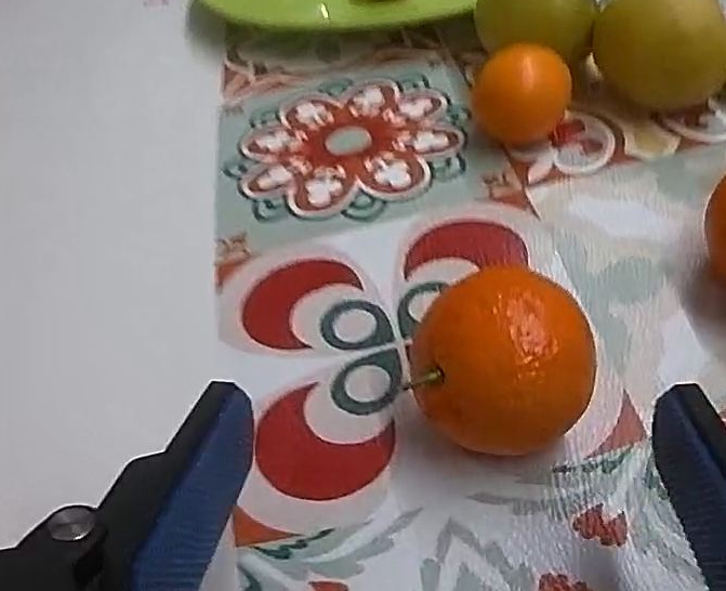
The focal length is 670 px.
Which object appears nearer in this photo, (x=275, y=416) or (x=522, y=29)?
(x=275, y=416)

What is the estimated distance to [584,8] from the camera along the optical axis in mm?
213

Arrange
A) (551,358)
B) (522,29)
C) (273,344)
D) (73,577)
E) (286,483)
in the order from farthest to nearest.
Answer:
1. (522,29)
2. (273,344)
3. (286,483)
4. (551,358)
5. (73,577)

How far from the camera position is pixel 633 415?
151mm

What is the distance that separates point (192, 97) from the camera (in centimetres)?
28.1

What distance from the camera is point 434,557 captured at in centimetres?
14.0

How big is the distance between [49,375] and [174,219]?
71 mm

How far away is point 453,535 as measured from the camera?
0.466ft

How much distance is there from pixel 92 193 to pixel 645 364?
0.684ft

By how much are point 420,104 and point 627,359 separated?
0.437ft

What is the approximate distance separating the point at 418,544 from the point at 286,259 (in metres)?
0.099

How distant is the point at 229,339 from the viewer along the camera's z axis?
0.621ft

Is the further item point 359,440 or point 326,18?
point 326,18

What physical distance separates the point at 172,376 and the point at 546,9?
0.173 metres

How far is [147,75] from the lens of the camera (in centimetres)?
30.4

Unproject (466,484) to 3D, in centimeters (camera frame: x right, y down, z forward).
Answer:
(2.3, 4.4, 14.9)

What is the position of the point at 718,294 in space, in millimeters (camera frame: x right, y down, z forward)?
(99, 2, 167)

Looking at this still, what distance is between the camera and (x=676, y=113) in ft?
0.720

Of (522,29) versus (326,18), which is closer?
(522,29)

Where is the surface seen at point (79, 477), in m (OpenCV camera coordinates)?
(-0.078, 0.051, 0.167)

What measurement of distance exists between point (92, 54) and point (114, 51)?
15 millimetres

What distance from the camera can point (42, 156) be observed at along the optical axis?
27.5 cm

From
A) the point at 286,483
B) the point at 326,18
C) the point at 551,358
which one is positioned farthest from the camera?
the point at 326,18
